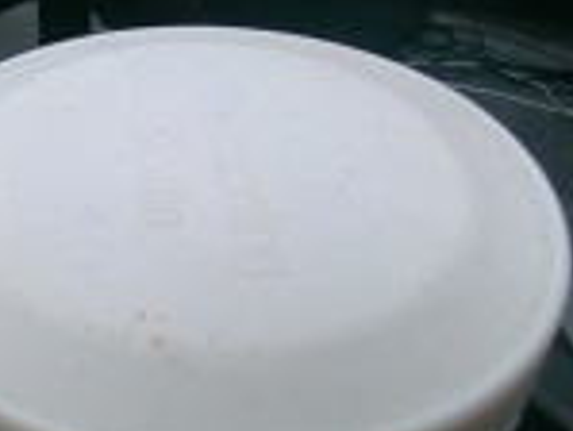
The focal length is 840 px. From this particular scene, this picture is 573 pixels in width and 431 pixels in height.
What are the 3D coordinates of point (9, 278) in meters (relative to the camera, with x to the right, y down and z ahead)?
(-0.020, 0.004, 0.058)

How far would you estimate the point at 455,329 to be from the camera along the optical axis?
61 millimetres

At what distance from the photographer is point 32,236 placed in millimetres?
61

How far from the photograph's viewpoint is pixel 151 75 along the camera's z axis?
80 millimetres

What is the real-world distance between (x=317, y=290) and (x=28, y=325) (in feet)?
0.07

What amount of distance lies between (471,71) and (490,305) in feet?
7.69

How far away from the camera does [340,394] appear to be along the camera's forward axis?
0.182 feet

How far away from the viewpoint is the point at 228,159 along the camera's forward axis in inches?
2.82

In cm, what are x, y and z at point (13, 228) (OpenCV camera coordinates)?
(-2.1, 0.1, 6.2)

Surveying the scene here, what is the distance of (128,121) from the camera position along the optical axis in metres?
0.07

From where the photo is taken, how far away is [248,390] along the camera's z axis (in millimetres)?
54

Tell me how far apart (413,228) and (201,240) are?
0.054ft

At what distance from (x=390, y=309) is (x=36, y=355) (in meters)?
0.03

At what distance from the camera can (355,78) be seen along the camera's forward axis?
84mm

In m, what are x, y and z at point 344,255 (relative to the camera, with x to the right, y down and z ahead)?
(0.004, 0.003, 0.065)

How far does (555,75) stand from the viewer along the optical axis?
2.34 metres
